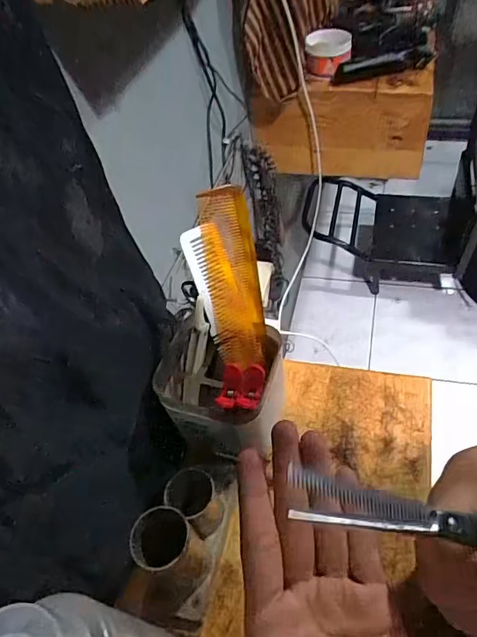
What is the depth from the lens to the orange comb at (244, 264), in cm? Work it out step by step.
Edge pixels: (216, 187), (259, 347)
Real span parallel to the image plane ≈ 13.1 cm
Span in the image = √((259 − 216)² + (347 − 187)²) = 166 px
Focal length ≈ 470 px
Distance from the camera = focal length × real span / span in the image = 470 × 13.1 / 166 = 37.1 cm
